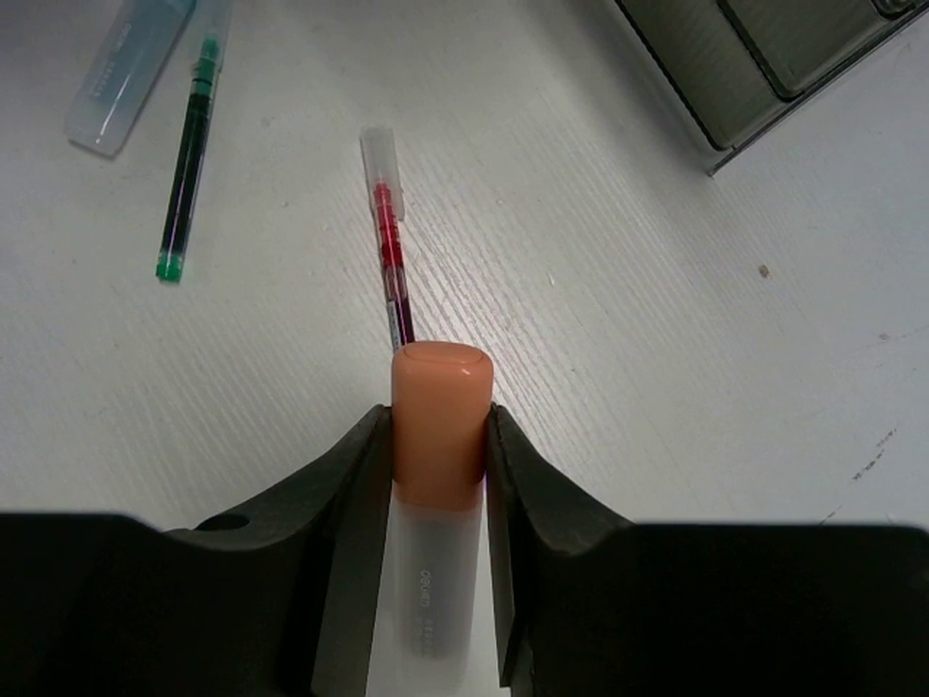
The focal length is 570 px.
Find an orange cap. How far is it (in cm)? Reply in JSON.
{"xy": [443, 381], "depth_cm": 12.8}
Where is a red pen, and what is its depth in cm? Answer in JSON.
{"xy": [379, 153], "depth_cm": 26.5}
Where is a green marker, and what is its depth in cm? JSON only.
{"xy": [185, 192], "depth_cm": 25.1}
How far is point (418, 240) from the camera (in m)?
0.268
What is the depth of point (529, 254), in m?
0.274
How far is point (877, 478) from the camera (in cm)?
28.4
